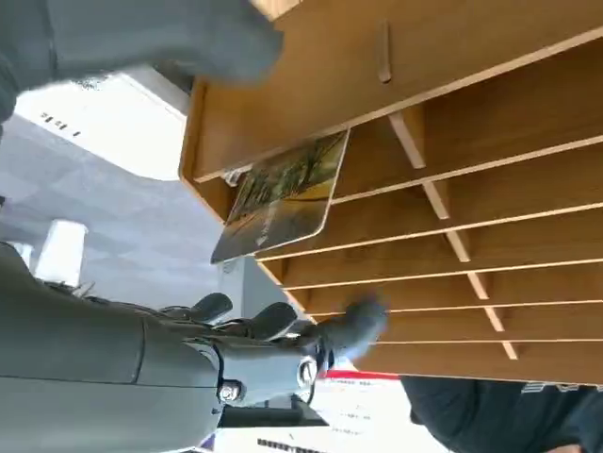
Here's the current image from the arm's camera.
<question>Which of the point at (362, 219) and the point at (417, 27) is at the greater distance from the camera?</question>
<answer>The point at (362, 219).</answer>
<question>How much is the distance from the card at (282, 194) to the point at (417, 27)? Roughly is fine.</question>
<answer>7cm.</answer>
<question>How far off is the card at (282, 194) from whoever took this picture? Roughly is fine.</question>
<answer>14cm.</answer>
